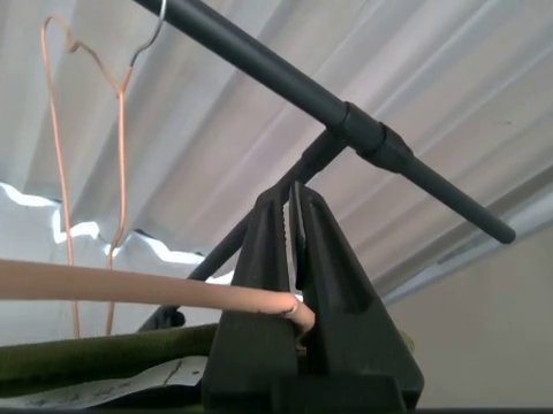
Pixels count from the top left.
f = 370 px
I'm trying to figure out if the spot at pixel <88, 97> or the spot at pixel <83, 231> is closer to the camera. Which? Answer in a sentence.
Looking at the spot at pixel <88, 97> and the spot at pixel <83, 231>, what sits nearer the lens is the spot at pixel <88, 97>.
I'm trying to figure out if the spot at pixel <403, 28> or the spot at pixel <220, 161> is closer to the camera. Which? Answer in a sentence.
Looking at the spot at pixel <403, 28> and the spot at pixel <220, 161>, what sits nearer the lens is the spot at pixel <403, 28>.
I'm trying to figure out if the spot at pixel <461, 153> or the spot at pixel <287, 50> is closer to the camera. Which? Answer in a sentence.
Looking at the spot at pixel <461, 153> and the spot at pixel <287, 50>, what sits nearer the lens is the spot at pixel <287, 50>.
I want to know how far the spot at pixel <480, 171> is from the camera. Answer in a sentence.
The z-distance from the camera to the spot at pixel <480, 171> is 4.2 feet.
Quick check: how far is the spot at pixel <83, 231> from the spot at pixel <480, 171>? Answer in a sentence.
In the real scene, the spot at pixel <83, 231> and the spot at pixel <480, 171> are separated by 4.6 feet, point to point.
